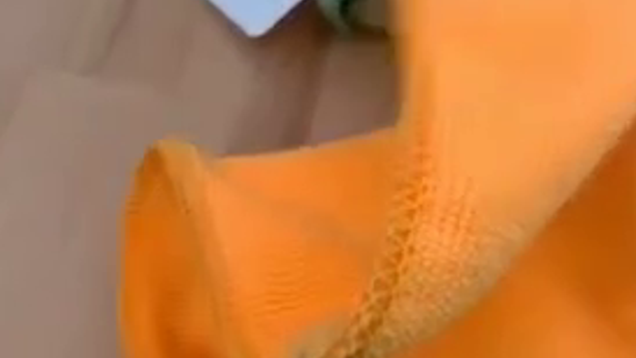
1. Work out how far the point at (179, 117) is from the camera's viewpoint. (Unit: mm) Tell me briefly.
Relative to the camera, the point at (179, 117) sits at a depth of 242mm.
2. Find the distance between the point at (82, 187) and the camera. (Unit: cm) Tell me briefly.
The point at (82, 187) lies at roughly 22.3cm from the camera.
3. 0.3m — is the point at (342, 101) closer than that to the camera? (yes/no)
yes
